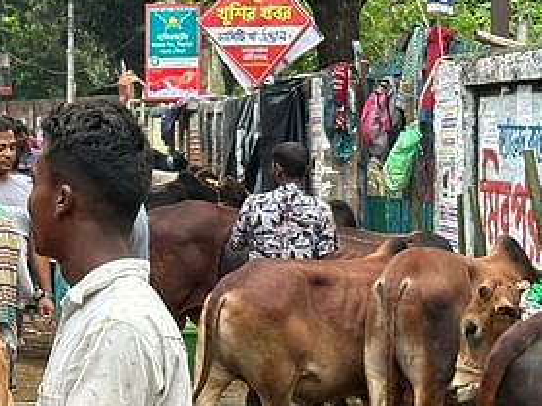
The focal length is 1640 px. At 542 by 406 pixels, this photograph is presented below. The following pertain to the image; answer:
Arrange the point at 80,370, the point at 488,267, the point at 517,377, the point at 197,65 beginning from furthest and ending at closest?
the point at 197,65 > the point at 488,267 > the point at 517,377 > the point at 80,370

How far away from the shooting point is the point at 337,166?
15.8m

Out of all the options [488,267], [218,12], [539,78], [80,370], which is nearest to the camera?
[80,370]

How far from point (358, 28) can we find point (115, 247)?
16.2 metres

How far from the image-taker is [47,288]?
892 centimetres

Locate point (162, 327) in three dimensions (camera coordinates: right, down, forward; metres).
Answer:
(-0.20, 0.23, 2.98)

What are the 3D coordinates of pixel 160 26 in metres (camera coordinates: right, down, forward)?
(-1.47, -2.35, 22.00)

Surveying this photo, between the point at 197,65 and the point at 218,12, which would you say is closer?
the point at 218,12

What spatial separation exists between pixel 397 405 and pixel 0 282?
2501 millimetres

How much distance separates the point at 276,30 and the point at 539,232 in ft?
17.6

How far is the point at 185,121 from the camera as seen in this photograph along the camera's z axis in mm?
24969

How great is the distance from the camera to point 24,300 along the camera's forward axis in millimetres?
8404

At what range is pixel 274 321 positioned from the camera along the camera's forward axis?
29.8ft

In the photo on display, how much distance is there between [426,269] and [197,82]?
13910 millimetres

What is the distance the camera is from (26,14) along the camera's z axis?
49.2m

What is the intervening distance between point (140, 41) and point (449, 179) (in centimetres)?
3457

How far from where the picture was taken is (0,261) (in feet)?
26.4

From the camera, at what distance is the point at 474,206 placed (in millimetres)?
12055

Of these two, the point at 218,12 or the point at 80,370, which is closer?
the point at 80,370

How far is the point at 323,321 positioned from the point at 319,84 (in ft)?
22.4

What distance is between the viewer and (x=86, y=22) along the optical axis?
151 feet

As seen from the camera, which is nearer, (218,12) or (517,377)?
(517,377)

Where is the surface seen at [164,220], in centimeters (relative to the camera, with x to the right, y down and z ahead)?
(-80, 13, 1239)
